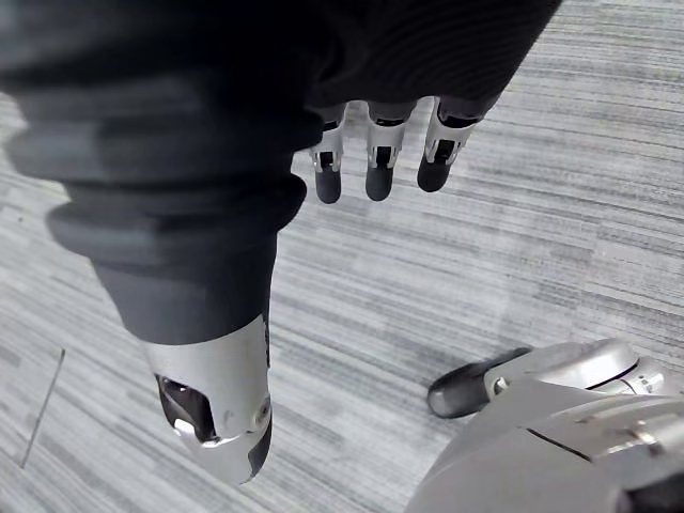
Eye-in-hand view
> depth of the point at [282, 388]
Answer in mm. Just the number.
605
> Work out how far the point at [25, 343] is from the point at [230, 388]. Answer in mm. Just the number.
1088
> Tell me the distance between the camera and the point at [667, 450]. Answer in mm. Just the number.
106
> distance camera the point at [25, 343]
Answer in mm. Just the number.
819
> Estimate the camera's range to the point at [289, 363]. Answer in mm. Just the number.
611
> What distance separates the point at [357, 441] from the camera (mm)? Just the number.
551
